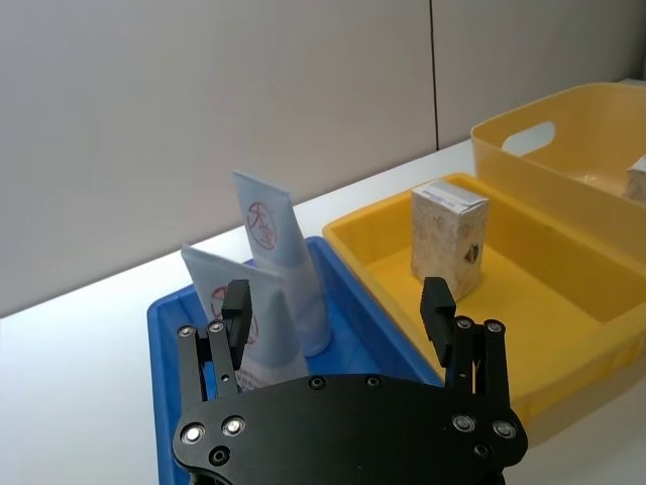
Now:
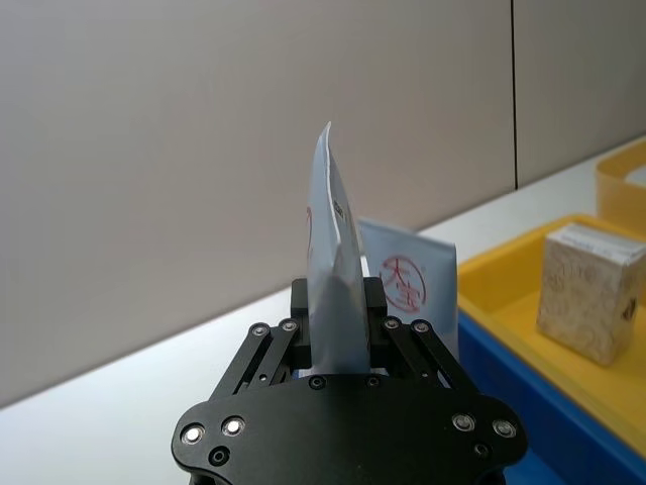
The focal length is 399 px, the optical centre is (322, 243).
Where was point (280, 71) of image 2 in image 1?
[189, 27]
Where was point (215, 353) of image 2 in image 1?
[134, 292]
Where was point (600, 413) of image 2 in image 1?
[410, 331]
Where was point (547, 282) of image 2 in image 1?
[415, 230]
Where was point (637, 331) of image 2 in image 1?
[490, 274]
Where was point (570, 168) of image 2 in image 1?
hidden
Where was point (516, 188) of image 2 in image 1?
[437, 149]
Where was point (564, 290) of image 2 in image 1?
[426, 237]
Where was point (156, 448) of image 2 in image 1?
[70, 369]
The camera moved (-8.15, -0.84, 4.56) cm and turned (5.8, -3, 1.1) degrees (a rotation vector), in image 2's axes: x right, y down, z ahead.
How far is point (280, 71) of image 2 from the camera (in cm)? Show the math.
Same point in image 1: (189, 27)
Lens distortion: small
Without the rotation = (189, 27) rotated by (-5.8, 3, -1.1) degrees = (214, 82)
Parallax in x = 214 - 280 = -66 px
Pixels from centre = 214 - 322 = -108 px
Depth = (focal length * move right - pixels from centre * move ahead) / parallax = (399 * (-8.15) - (-108) * 4.56) / (-66) = (-3251.85 - (-492.48)) / (-66) = -2759.37 / (-66) = 41.8 cm
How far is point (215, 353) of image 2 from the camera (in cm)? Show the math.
Same point in image 1: (134, 292)
Lens distortion: small
Without the rotation = (134, 292) rotated by (-5.8, 3, -1.1) degrees = (157, 335)
Parallax in x = 157 - 215 = -58 px
Pixels from centre = 157 - 322 = -165 px
Depth = (focal length * move right - pixels from centre * move ahead) / parallax = (399 * (-8.15) - (-165) * 4.56) / (-58) = (-3251.85 - (-752.4)) / (-58) = -2499.45 / (-58) = 43.1 cm
